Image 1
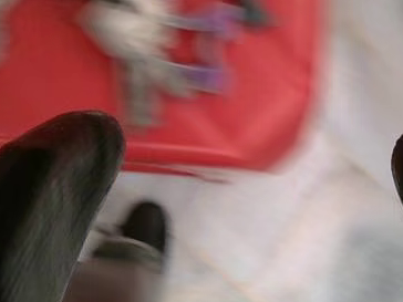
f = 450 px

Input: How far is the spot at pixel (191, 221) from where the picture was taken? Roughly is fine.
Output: 0.64 m
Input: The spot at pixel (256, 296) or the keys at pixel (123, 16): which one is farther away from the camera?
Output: the spot at pixel (256, 296)
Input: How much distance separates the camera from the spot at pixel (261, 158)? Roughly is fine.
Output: 0.21 m
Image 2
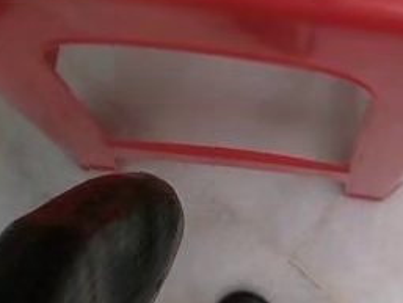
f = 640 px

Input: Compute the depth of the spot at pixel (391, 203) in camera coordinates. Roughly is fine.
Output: 0.62 m
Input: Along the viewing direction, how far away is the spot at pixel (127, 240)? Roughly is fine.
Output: 0.09 m
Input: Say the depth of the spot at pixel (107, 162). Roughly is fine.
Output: 0.62 m
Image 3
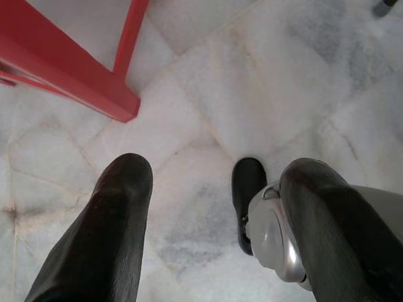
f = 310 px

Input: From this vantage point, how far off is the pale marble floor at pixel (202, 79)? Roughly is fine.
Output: 0.64 m
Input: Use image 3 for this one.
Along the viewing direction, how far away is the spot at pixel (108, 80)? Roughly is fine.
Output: 0.51 m
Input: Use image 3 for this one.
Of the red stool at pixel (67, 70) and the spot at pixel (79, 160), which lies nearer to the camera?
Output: the red stool at pixel (67, 70)
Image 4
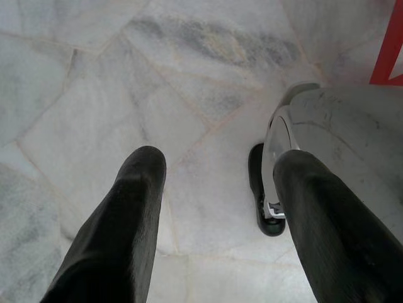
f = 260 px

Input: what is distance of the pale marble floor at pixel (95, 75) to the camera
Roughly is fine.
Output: 0.62 m
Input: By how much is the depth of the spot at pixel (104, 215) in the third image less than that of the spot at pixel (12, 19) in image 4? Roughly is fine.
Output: 0.58 m
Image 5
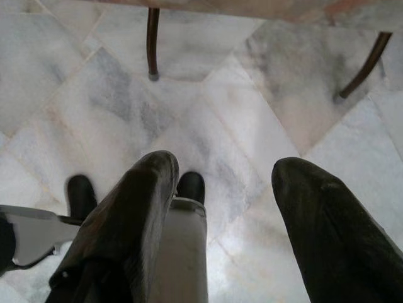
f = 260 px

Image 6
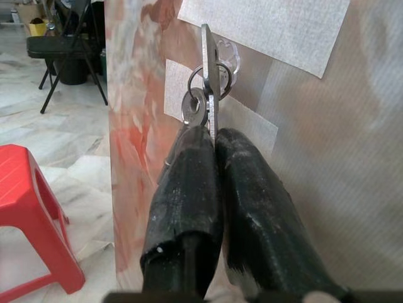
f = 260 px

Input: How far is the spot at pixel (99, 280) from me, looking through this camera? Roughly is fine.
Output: 0.91 m
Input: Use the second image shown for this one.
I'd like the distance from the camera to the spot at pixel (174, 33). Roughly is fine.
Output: 0.24 m
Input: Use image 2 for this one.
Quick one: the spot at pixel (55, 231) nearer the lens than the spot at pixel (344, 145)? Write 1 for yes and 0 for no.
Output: 1
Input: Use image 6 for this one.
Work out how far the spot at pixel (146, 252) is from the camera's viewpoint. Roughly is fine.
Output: 0.06 m
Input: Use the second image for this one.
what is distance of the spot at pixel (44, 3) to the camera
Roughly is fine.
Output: 0.24 m
